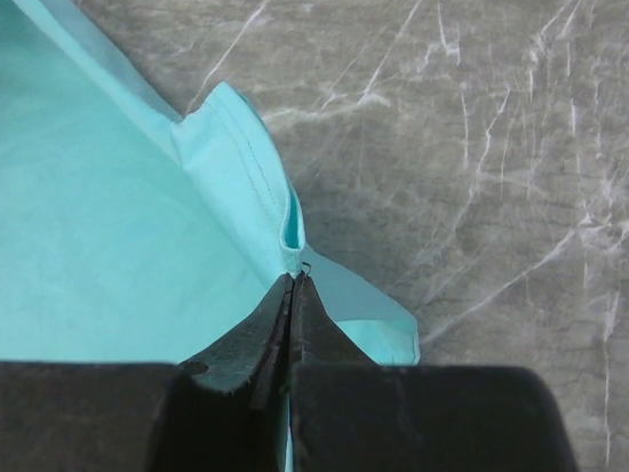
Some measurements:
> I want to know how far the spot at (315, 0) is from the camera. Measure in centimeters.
36.0 cm
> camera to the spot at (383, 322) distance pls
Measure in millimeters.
289 mm
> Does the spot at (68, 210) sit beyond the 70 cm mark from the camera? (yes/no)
no
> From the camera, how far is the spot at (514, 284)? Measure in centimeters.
29.5 cm
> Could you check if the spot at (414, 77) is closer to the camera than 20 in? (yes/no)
yes
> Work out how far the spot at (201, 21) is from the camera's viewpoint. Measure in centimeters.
37.2 cm
